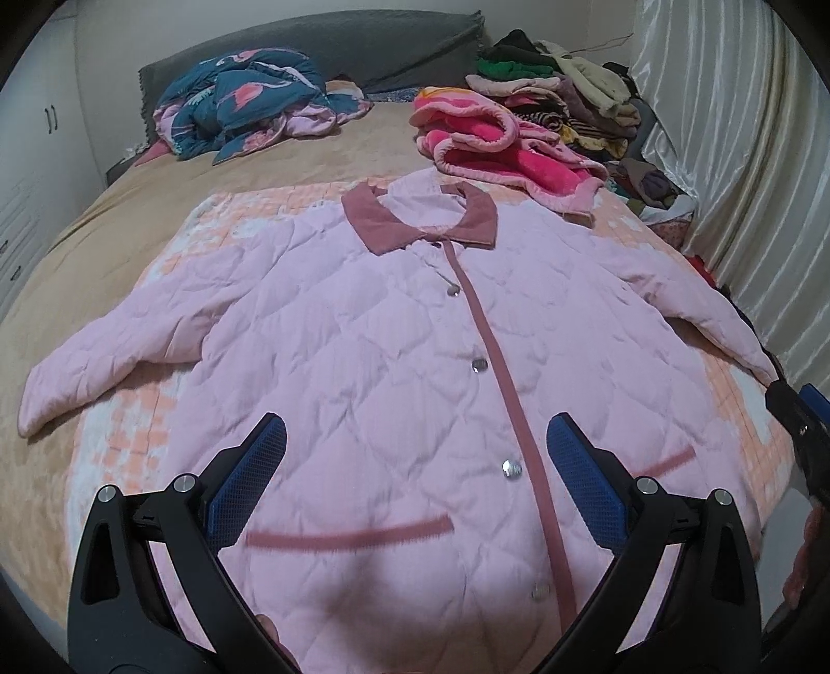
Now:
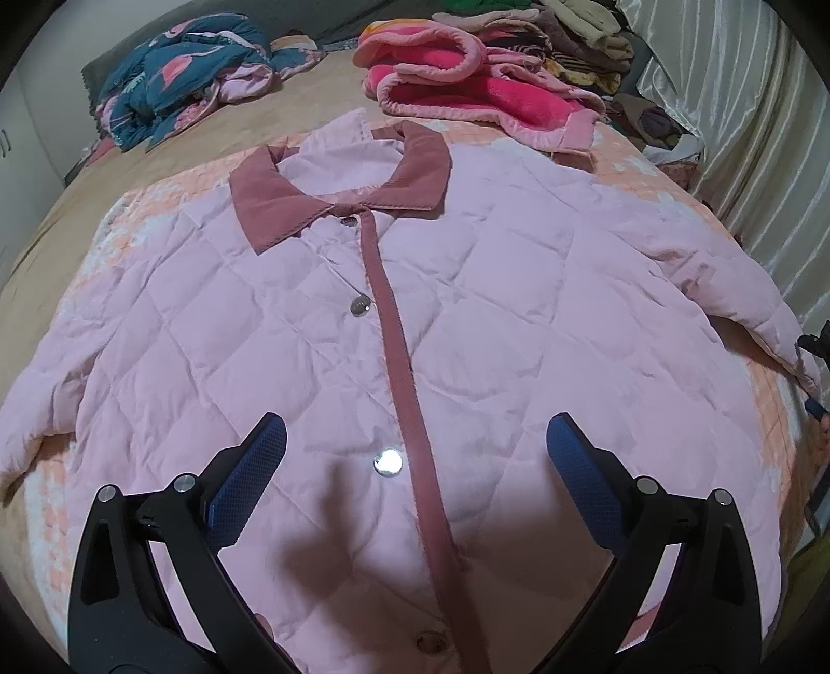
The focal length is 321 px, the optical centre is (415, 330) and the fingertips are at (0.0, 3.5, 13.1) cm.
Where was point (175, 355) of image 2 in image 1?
[320, 306]
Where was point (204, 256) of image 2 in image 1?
[330, 251]
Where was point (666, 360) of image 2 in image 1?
[634, 335]
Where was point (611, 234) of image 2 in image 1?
[599, 265]
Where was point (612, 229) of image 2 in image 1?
[601, 263]
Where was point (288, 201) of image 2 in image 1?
[395, 226]
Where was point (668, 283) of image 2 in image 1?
[635, 295]
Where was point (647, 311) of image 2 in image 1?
[620, 309]
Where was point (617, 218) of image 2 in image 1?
[605, 256]
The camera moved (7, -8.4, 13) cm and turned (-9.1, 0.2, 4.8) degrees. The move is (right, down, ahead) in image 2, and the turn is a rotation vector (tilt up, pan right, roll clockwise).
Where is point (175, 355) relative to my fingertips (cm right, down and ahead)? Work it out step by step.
Match in image 1: (320, 306)
Lens distortion: too large to triangulate
Depth ≈ 18.3 cm
Right of the camera ≈ -17.3 cm
Down from the camera ≈ 1.8 cm
From the fingertips = (right, down, depth) - fingertips = (-17.3, 1.8, 18.3) - (0.0, 3.5, 13.1) = (-17.3, -1.7, 5.2) cm
Between the fingers? no
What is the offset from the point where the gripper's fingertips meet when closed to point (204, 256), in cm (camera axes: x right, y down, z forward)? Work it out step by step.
Match in image 1: (330, 251)
Lens distortion: too large to triangulate
Depth ≈ 23.5 cm
Right of the camera ≈ -18.8 cm
Down from the camera ≈ -6.6 cm
From the fingertips = (right, down, depth) - fingertips = (-18.8, -6.6, 23.5) - (0.0, 3.5, 13.1) = (-18.8, -10.1, 10.4) cm
Between the fingers? no
